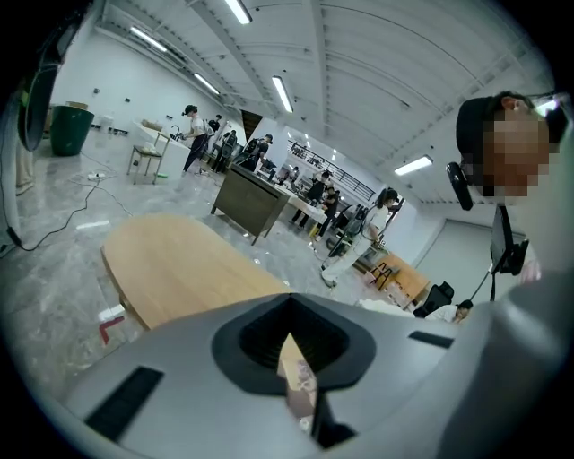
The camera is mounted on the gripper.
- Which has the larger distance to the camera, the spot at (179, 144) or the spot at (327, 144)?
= spot at (327, 144)
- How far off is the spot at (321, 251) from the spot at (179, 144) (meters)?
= 3.24
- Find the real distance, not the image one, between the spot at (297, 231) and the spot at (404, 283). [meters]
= 2.60
